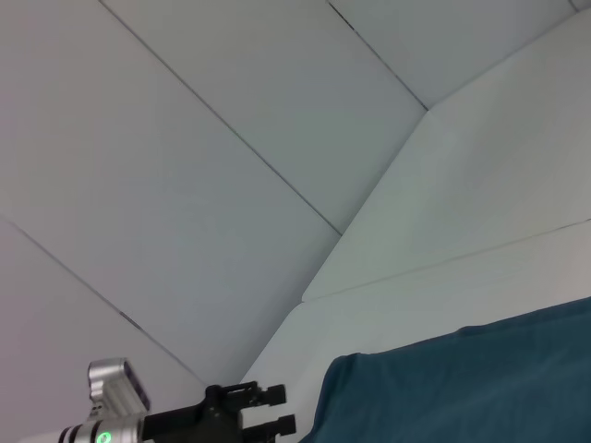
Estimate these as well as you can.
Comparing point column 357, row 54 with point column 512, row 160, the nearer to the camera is point column 512, row 160.
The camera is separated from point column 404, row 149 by 123.2 cm.
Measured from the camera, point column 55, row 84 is 95.4 cm away.
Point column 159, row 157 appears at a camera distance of 101.2 cm.
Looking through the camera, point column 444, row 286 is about 64.9 cm away.
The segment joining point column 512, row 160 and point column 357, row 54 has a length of 59.4 cm.
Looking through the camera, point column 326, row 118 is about 118.5 cm away.
